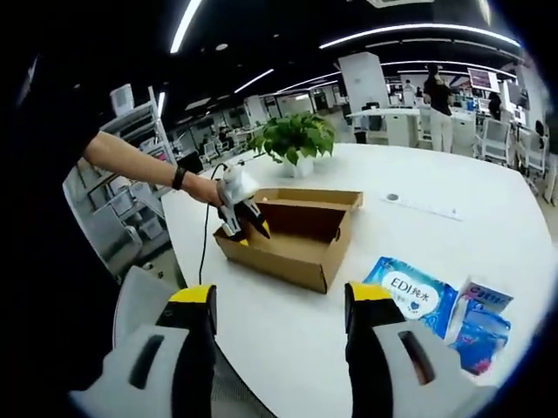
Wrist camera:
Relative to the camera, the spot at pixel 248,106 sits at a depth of 5.61 meters.
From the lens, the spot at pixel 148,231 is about 2.02 meters away.
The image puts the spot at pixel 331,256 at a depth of 0.30 meters.
